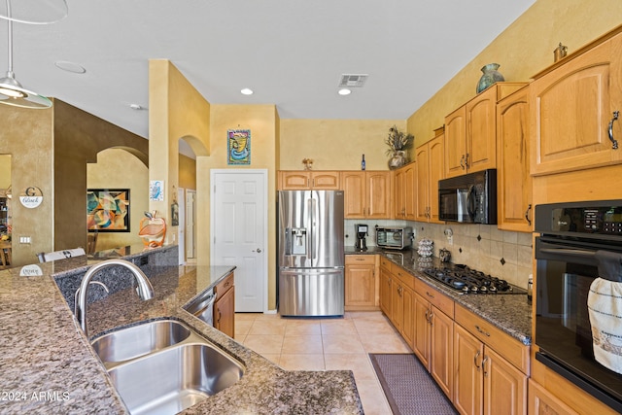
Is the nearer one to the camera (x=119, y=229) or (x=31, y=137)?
(x=31, y=137)

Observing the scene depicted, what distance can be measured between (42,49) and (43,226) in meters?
2.43

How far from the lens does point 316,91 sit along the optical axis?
3.41 metres

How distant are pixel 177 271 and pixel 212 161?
1.92 m

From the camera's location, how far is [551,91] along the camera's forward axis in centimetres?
120

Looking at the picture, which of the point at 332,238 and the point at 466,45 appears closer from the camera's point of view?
the point at 466,45

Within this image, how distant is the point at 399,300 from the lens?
3135 mm

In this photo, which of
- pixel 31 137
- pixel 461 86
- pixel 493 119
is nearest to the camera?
pixel 493 119

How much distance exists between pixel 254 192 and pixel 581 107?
343cm

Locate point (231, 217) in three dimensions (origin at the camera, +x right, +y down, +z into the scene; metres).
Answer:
(-1.13, 0.14, 3.97)

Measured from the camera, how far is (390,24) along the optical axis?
7.16ft

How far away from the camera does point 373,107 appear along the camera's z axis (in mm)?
3934

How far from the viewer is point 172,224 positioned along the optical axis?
278cm

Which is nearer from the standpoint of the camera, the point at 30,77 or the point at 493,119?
the point at 493,119

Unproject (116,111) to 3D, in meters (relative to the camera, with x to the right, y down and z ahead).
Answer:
(-3.00, -1.48, 4.28)

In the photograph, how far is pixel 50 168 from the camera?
3.78 meters

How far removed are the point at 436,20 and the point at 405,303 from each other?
2587 mm

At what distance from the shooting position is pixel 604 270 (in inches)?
35.6

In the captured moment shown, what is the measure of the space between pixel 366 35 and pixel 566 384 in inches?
99.4

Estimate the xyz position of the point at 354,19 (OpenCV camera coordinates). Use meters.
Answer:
(0.33, -1.44, 2.13)

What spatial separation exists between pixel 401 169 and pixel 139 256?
10.8ft

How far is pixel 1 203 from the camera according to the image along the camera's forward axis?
201 inches

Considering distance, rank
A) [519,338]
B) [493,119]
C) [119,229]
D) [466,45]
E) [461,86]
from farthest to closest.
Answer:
1. [119,229]
2. [461,86]
3. [466,45]
4. [493,119]
5. [519,338]
